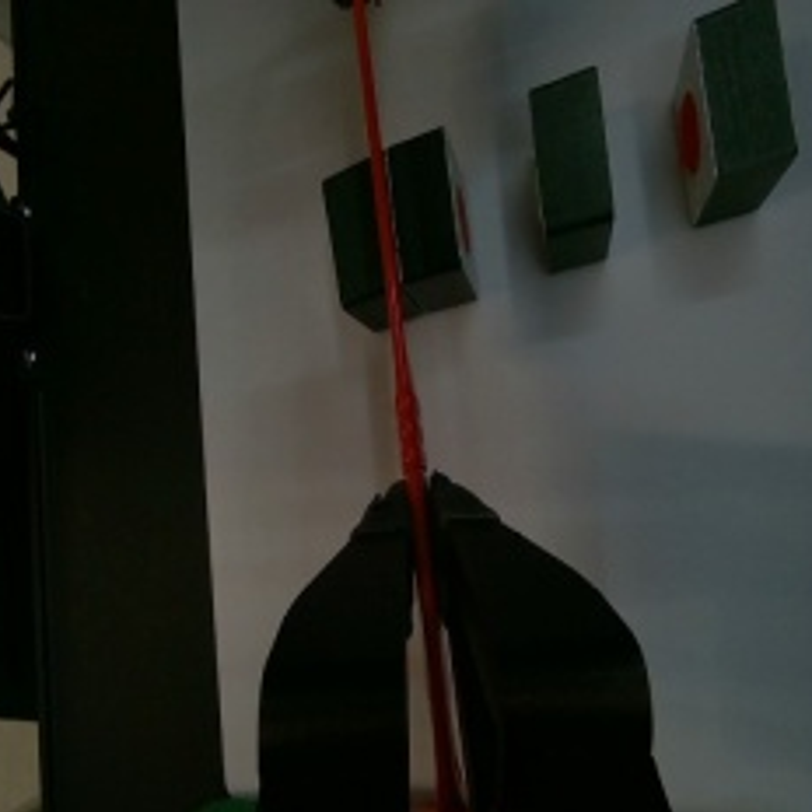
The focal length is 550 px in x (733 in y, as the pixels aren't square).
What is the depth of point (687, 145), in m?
0.184
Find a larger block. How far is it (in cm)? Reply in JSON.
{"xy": [736, 138], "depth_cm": 15.8}
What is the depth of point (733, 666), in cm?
18.5
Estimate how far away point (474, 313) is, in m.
0.218
